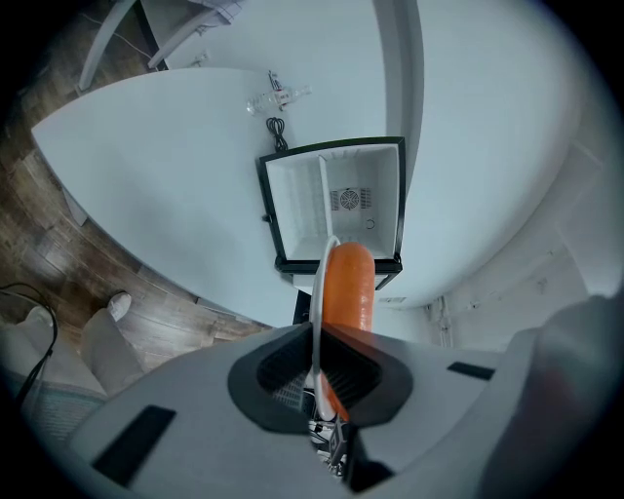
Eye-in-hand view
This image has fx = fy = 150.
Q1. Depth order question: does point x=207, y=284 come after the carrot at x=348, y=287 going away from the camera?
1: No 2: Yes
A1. 2

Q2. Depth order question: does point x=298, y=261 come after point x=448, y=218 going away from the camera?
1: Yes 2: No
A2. 2

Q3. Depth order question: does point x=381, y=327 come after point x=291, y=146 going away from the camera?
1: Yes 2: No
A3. 1

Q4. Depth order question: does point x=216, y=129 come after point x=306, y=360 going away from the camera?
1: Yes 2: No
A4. 1

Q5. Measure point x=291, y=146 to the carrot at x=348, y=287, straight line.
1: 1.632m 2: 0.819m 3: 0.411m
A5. 2

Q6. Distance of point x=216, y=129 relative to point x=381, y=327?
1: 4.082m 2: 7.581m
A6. 1

